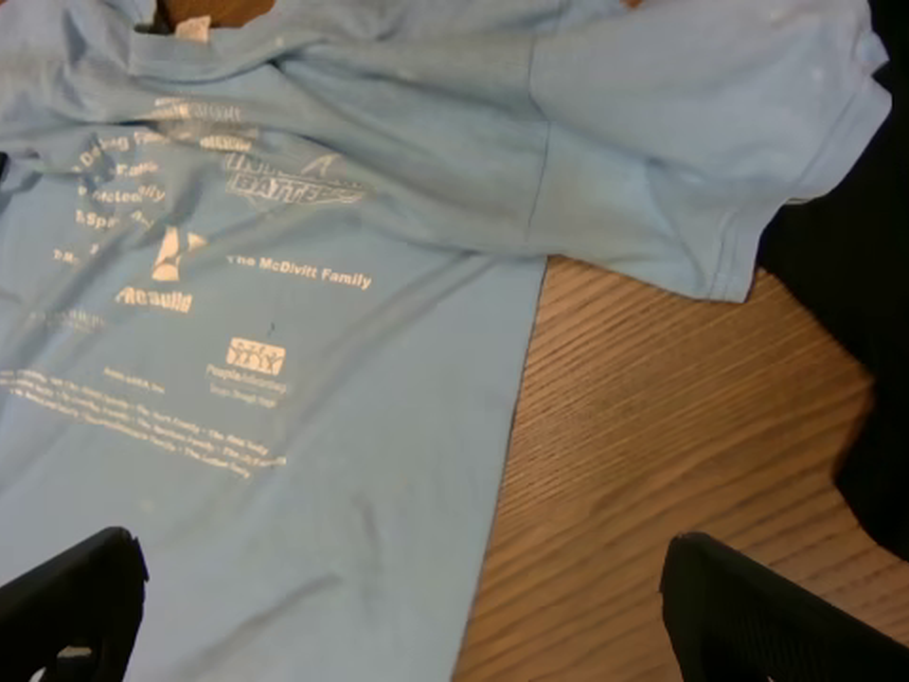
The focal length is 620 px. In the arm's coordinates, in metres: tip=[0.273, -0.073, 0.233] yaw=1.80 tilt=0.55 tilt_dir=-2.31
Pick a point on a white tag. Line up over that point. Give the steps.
White tag: at (194, 27)
Spot straight below the gripper: (555, 413)
Error right in the picture ≈ -0.243 m
Error up in the picture ≈ 0.255 m
Picture right, in the arm's axes = (cos(yaw), sin(yaw)) = (cos(1.80), sin(1.80)) = (-0.227, 0.974)
Picture up, in the arm's axes = (-sin(yaw), cos(yaw)) = (-0.974, -0.227)
Move = error right × picture right + error up × picture up = -0.243 × (-0.227, 0.974) + 0.255 × (-0.974, -0.227) = (-0.193, -0.295) m
New position = tip + move = (0.273, -0.073) + (-0.193, -0.295) = (0.080, -0.368) m
Distance to move = √((-0.193)² + (-0.295)²) = 0.353 m
Lined up before moving (within 0.02 m)? 0.353 ≥ 0.02, so no
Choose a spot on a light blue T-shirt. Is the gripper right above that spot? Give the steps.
Light blue T-shirt: at (266, 205)
Spot straight below the gripper: (555, 413)
Error right in the picture ≈ -0.182 m
Error up in the picture ≈ 0.126 m
Picture right, in the arm's axes = (cos(yaw), sin(yaw)) = (cos(1.80), sin(1.80)) = (-0.227, 0.974)
Picture up, in the arm's axes = (-sin(yaw), cos(yaw)) = (-0.974, -0.227)
Move = error right × picture right + error up × picture up = -0.182 × (-0.227, 0.974) + 0.126 × (-0.974, -0.227) = (-0.081, -0.206) m
New position = tip + move = (0.273, -0.073) + (-0.081, -0.206) = (0.192, -0.279) m
Distance to move = √((-0.081)² + (-0.206)²) = 0.221 m
Lined up (within 0.02 m)? 0.221 ≥ 0.02, so no
